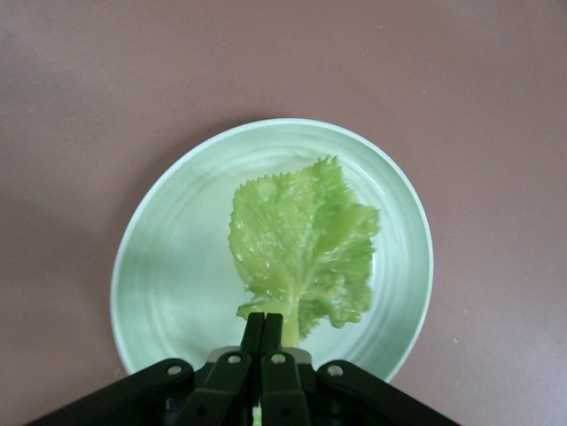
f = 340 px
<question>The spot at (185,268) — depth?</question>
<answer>Approx. 19.9 cm.</answer>
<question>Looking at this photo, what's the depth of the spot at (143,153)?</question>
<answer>Approx. 19.2 cm.</answer>
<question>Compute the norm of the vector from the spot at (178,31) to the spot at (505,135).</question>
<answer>Approx. 25.3 cm.</answer>
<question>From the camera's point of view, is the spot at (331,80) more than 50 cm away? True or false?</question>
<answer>False.</answer>
